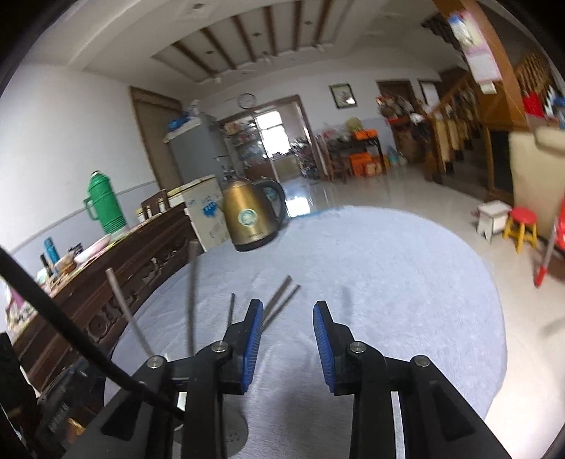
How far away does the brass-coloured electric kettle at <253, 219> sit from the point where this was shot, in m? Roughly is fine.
Maybe 0.63 meters.
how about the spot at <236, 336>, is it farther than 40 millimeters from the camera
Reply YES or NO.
YES
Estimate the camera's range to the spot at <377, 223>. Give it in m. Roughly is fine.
The spot at <377, 223> sits about 0.56 meters away.
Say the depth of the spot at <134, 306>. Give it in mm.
Approximately 536 millimeters.
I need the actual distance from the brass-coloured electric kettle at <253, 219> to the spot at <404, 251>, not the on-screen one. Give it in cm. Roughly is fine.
That's roughly 42 centimeters.
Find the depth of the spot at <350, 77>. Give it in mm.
Looks like 3363 millimeters.
